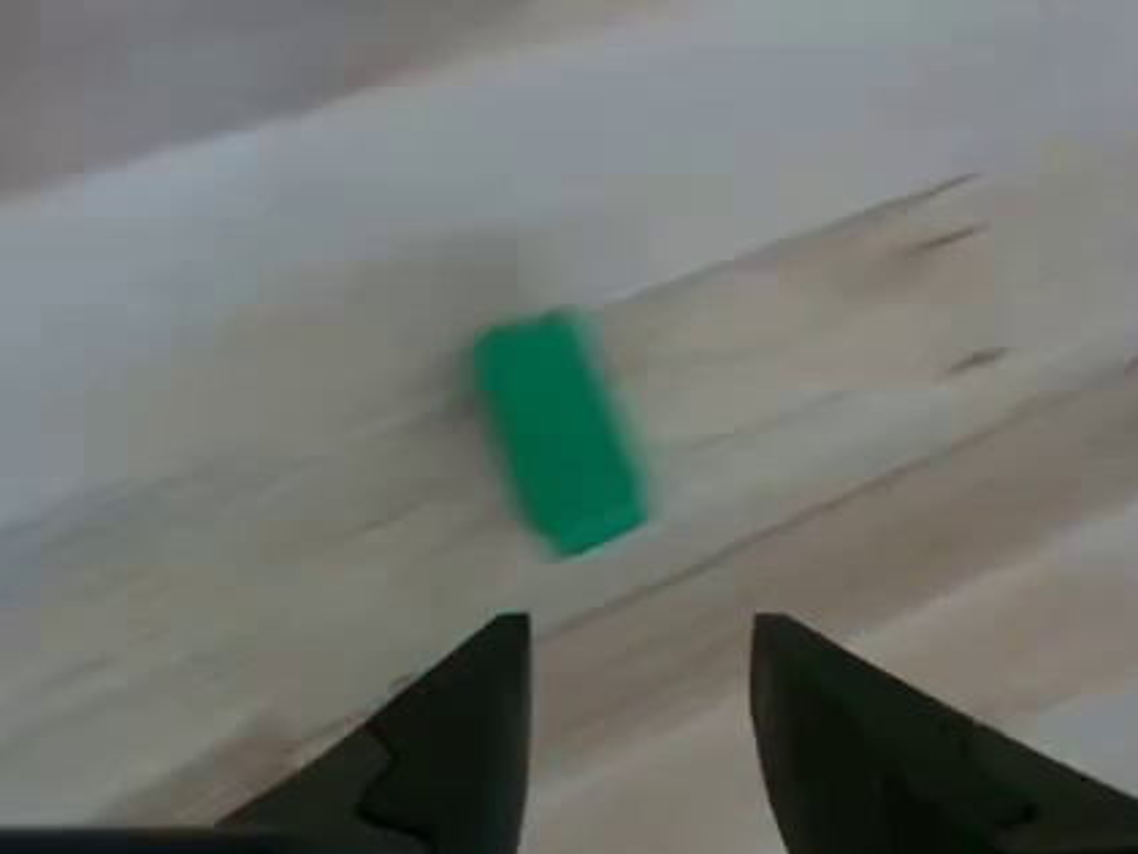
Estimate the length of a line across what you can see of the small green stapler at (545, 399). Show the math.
Actual size ≈ 3.9 cm
Edge pixels: (515, 321), (602, 543)
Apparent size = sqrt((602 - 515)^2 + (543 - 321)^2) = 238 px
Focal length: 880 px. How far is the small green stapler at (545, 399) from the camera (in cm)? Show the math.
Depth = focal length * actual size / apparent size = 880 * 3.9 / 238 = 14.4 cm
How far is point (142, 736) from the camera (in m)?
0.15
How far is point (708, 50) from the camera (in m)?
0.15
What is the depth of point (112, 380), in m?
0.13
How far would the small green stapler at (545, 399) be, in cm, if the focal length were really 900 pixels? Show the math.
Depth = focal length * actual size / apparent size = 900 * 3.9 / 238 = 14.7 cm
